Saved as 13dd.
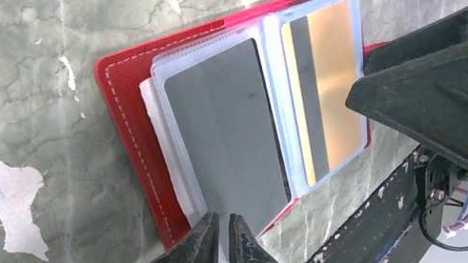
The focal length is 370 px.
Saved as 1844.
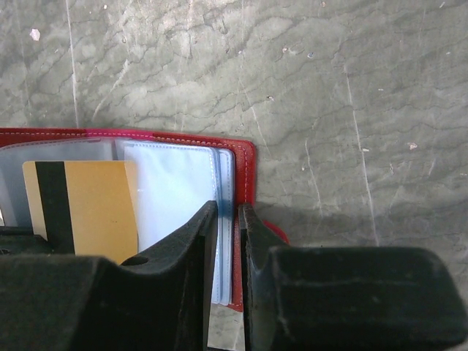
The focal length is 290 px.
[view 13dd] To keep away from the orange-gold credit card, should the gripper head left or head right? left
